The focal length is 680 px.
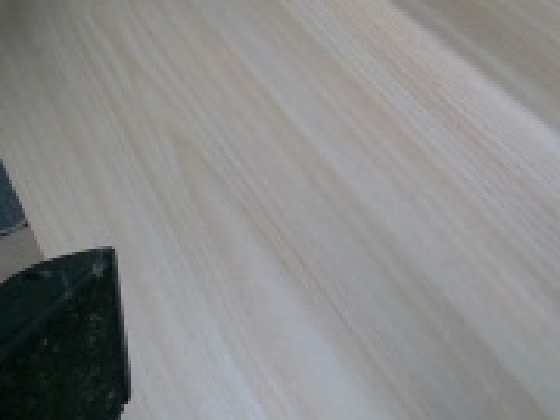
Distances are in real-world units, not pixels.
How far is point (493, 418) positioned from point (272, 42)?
0.170m

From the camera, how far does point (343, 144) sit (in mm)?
236

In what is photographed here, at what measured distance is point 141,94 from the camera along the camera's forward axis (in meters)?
0.292

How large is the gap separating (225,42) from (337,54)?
5.3cm

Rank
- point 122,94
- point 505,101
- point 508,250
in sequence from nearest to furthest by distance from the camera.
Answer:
1. point 508,250
2. point 505,101
3. point 122,94

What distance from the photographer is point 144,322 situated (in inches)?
9.33

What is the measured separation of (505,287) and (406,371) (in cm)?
3.8

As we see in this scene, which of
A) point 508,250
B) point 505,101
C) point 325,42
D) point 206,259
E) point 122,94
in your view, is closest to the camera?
point 508,250

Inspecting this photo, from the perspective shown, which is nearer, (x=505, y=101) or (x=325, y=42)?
(x=505, y=101)

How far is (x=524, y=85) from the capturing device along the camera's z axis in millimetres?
216

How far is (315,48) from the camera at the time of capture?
26.3cm

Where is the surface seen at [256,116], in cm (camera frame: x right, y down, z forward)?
(-0.8, -3.5, 25.9)

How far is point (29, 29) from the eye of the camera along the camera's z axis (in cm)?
34.8

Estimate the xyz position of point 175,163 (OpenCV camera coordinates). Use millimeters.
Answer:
(-38, -17, 265)

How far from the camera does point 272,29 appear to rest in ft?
0.911

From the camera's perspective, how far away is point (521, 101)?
214 mm

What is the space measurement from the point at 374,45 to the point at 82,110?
13.0cm

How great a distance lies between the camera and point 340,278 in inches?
8.37

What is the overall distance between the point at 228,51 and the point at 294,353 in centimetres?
13.4

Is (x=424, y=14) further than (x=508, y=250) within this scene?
Yes

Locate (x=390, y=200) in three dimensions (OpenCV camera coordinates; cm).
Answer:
(3.6, -0.3, 21.8)

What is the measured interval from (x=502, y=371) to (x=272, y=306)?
76 millimetres
